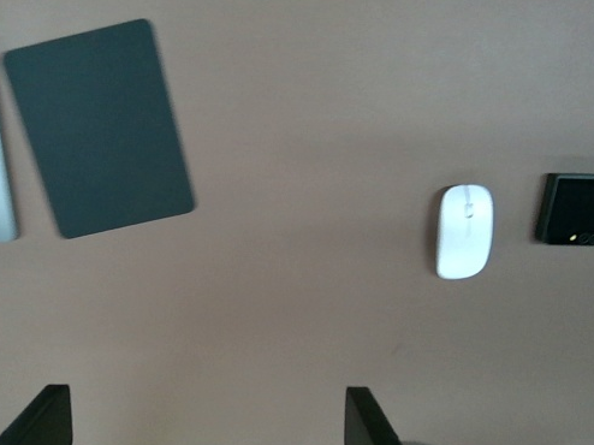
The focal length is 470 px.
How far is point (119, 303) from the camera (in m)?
0.560
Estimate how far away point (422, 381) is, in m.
0.607
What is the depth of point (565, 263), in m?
0.568
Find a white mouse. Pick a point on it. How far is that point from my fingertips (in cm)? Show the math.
Where the fingertips would meet: pixel (207, 411), depth ≈ 16.4 cm
White mouse: pixel (464, 241), depth ≈ 52.9 cm
Ahead = object depth - fingertip depth = 52.9 - 16.4 = 36.5 cm
Right of the fingertips ≈ 27.0 cm
Down from the fingertips ≈ -5.5 cm
Total distance = sqrt(ahead^2 + right^2 + down^2) = sqrt(36.5^2 + 27.0^2 + (-5.5)^2) = 45.7 cm
